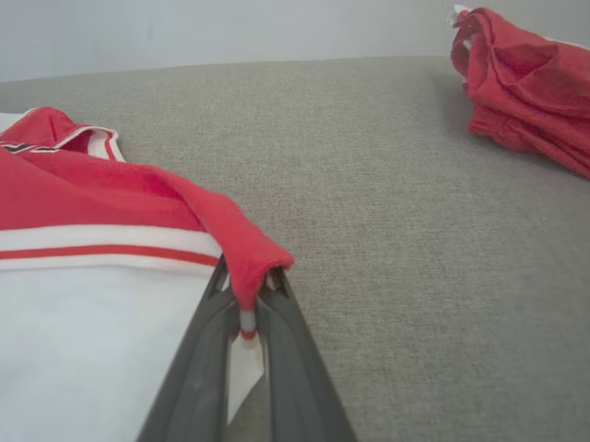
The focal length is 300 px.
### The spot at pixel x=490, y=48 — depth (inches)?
8.2 inches.

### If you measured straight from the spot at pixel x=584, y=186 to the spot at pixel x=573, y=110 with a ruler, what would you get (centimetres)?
4.9 centimetres.

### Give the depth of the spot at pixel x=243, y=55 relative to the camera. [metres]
0.491 metres.

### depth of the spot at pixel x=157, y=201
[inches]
6.0 inches.

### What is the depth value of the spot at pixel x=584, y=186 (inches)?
8.0 inches.

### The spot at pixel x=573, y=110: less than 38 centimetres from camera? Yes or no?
Yes.

